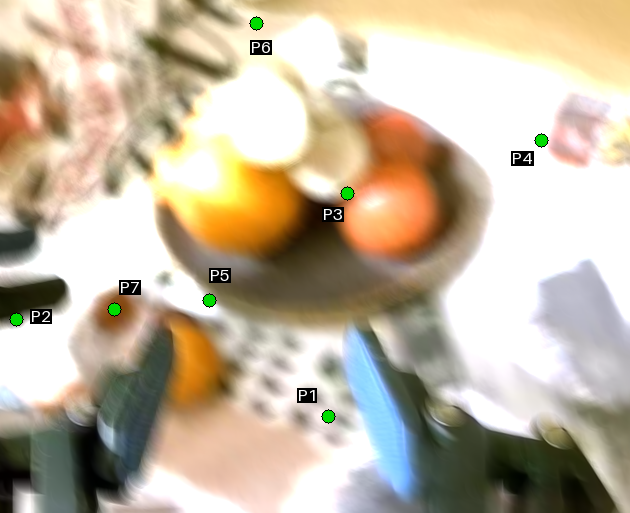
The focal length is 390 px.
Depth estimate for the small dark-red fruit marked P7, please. ~19.3 centimetres
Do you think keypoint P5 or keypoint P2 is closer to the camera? keypoint P2
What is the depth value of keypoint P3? ~18.4 centimetres
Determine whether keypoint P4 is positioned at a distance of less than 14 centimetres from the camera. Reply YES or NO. NO
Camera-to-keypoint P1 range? ~15.9 centimetres
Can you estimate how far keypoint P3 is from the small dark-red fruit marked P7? ~13.8 centimetres
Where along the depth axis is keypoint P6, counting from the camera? ~27.3 centimetres
